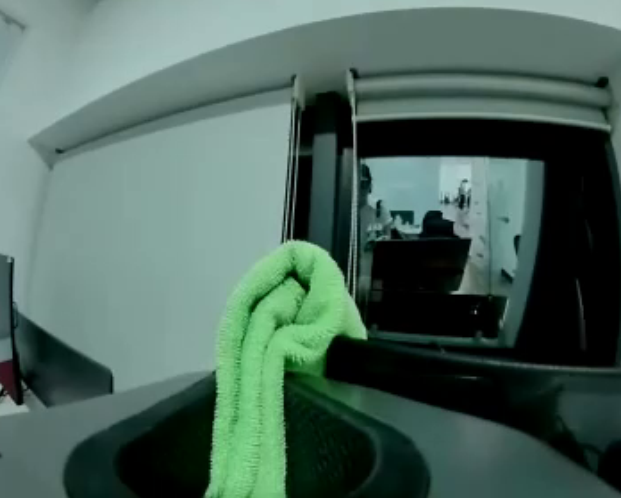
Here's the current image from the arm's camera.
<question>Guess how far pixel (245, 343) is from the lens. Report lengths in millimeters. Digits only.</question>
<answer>97</answer>
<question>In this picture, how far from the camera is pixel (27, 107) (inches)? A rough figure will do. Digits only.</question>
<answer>30</answer>
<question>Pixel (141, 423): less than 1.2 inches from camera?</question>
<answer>No</answer>
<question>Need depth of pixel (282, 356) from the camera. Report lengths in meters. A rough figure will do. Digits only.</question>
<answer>0.10</answer>
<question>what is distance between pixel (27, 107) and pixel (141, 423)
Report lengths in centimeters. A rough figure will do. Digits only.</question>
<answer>165</answer>
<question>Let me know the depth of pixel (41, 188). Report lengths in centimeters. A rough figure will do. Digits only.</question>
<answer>90</answer>
